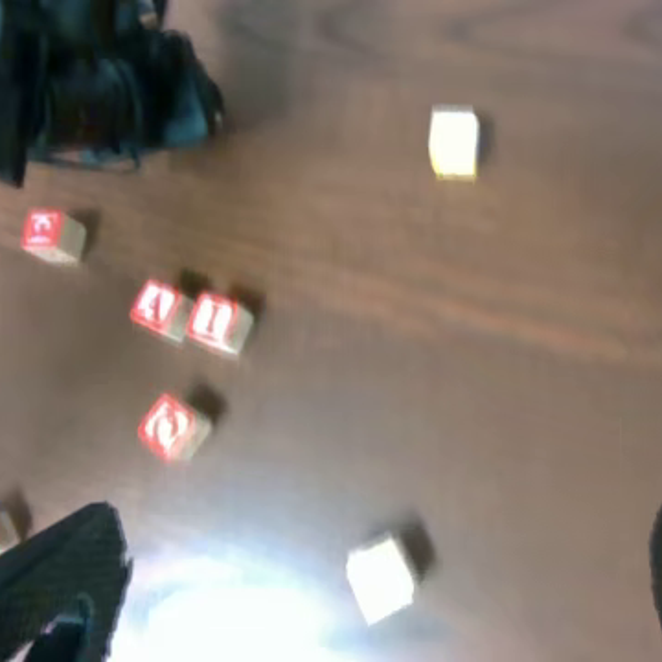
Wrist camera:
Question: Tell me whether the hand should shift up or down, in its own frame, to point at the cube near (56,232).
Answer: down

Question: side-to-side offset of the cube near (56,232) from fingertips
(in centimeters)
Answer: 24.4 cm left

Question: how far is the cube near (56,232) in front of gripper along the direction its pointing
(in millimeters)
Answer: 361 mm

